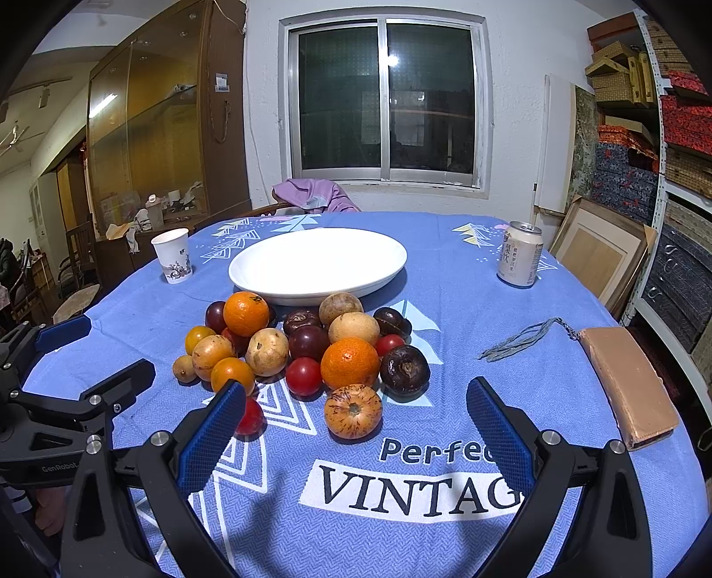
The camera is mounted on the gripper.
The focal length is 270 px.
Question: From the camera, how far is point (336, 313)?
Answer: ~26.1 centimeters

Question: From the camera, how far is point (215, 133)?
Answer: ~103.6 centimeters

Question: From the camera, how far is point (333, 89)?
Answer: ~125.3 centimeters

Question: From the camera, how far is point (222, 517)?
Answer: ~11.8 centimeters

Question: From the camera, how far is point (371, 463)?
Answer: ~16.4 centimeters

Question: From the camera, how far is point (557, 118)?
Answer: ~92.6 centimeters

